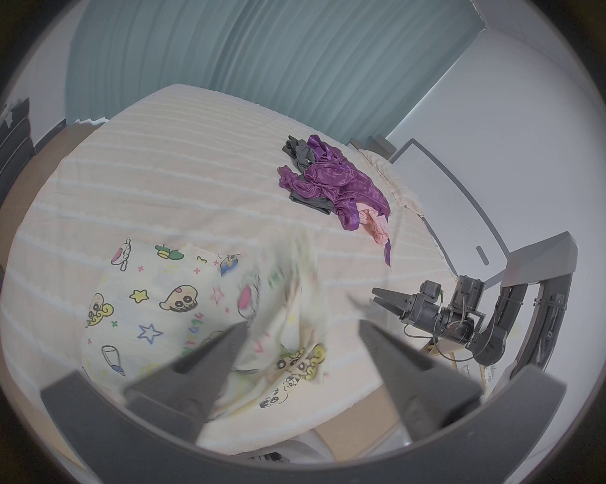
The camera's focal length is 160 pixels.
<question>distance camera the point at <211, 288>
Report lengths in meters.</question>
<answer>Approximately 0.200 m.</answer>
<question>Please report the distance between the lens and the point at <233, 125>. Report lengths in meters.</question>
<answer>Approximately 0.541 m.</answer>
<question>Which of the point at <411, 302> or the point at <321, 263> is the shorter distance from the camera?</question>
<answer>The point at <411, 302>.</answer>
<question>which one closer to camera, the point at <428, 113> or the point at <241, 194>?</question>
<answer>The point at <241, 194>.</answer>
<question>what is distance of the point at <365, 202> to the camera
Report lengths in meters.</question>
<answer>Approximately 0.515 m.</answer>
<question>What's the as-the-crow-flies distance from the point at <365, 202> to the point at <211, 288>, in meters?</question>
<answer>Approximately 0.497 m.</answer>
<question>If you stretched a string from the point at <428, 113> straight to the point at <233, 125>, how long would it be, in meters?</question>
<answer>Approximately 1.833 m.</answer>
